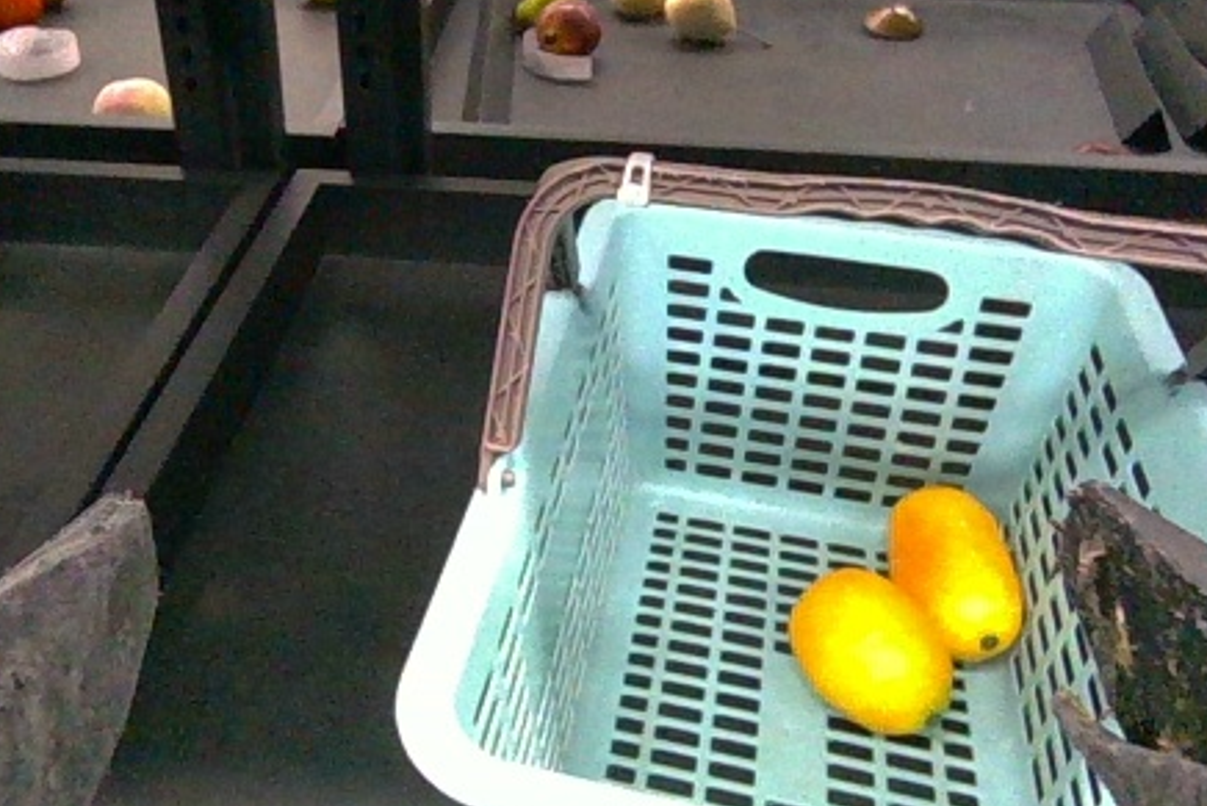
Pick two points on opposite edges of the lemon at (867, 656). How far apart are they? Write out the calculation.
True size ≈ 6.5 cm
Edges: (824, 700), (918, 606)
Size in the image = √((918 - 824)² + (700 - 606)²) = 133 px
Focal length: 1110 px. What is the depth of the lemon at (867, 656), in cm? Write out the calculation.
Depth = focal length · true size / size in the image = 1110 · 6.5 / 133 = 54.2 cm
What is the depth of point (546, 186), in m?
0.41
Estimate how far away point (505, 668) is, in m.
0.41
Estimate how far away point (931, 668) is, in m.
0.52
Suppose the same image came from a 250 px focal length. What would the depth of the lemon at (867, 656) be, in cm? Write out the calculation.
Depth = focal length · true size / size in the image = 250 · 6.5 / 133 = 12.2 cm
